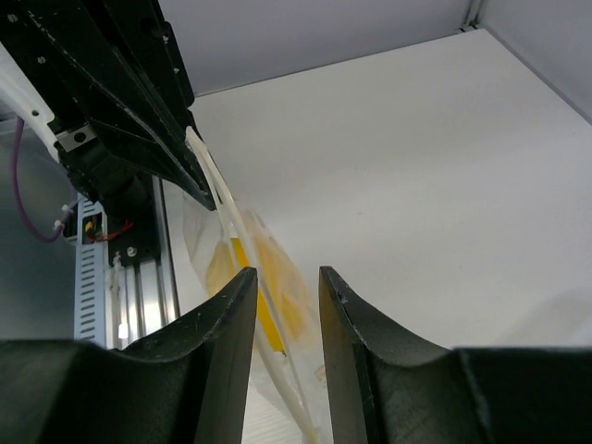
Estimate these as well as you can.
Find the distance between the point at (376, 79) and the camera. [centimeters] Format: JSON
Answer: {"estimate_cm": 68.9}
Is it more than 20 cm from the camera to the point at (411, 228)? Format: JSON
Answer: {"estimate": true}
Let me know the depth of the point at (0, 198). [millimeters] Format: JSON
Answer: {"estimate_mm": 577}
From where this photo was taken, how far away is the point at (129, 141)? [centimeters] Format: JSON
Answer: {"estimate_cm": 19.7}
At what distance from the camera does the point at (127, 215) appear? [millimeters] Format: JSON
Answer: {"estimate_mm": 521}
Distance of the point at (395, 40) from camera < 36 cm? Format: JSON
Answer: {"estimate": false}
